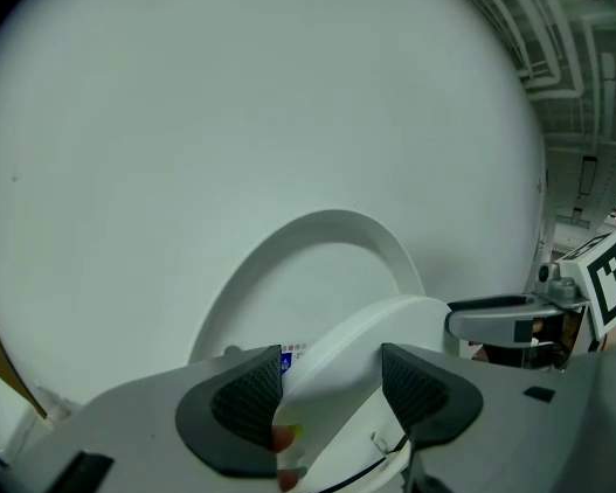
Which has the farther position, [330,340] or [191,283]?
[191,283]

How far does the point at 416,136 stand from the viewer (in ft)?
1.013

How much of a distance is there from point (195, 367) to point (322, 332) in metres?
0.202

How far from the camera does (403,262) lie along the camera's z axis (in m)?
0.250

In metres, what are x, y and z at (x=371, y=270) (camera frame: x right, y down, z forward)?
(0.100, 0.038, 0.266)

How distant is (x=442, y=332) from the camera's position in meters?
0.112

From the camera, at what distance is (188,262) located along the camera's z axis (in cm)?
20.2

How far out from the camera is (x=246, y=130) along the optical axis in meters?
0.229

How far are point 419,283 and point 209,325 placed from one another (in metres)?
0.287

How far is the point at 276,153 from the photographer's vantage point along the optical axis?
0.247 m

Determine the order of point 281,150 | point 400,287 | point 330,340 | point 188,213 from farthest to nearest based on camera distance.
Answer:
point 400,287
point 281,150
point 188,213
point 330,340

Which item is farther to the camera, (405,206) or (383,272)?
(405,206)

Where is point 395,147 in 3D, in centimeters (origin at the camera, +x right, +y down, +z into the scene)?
(16.7, -19.9, 29.9)

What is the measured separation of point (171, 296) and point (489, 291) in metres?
1.084

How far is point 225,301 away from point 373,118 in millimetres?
371

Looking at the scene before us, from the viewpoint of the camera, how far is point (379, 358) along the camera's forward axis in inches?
3.51

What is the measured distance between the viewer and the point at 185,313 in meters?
0.184

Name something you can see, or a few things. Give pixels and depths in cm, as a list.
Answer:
- seat (368, 332): 8.9 cm
- lid (316, 244): 23.1 cm
